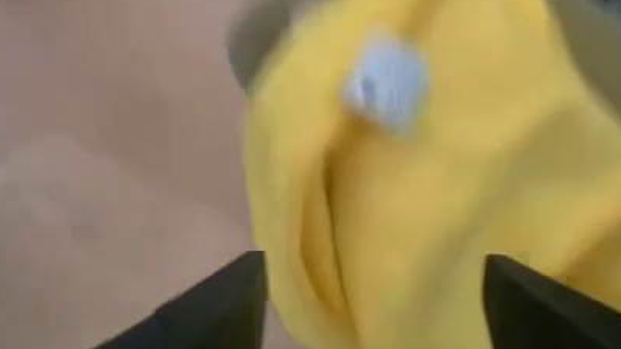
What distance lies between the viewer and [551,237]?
16.5 centimetres

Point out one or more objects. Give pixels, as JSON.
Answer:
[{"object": "yellow towel", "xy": [453, 169]}]

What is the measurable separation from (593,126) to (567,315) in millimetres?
114

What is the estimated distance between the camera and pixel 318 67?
15.5 cm

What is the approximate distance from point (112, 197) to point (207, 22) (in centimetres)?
12.4

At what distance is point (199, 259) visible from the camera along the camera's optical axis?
263mm

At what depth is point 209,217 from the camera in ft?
0.889

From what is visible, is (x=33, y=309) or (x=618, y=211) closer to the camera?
(x=618, y=211)

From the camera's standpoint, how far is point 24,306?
0.260 meters

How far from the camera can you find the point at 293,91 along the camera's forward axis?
153 millimetres

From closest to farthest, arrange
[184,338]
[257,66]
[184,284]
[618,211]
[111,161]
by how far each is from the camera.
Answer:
[184,338]
[618,211]
[257,66]
[184,284]
[111,161]

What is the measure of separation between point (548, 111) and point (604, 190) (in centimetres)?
3.3

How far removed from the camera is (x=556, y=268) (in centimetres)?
16.6

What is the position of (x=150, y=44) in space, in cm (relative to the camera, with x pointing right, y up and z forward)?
(-9.9, 8.1, 31.9)

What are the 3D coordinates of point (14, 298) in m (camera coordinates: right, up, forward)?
(-0.151, -0.064, 0.262)

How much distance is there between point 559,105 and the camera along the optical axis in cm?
16.4

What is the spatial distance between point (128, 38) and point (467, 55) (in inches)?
9.14

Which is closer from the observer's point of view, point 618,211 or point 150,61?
point 618,211
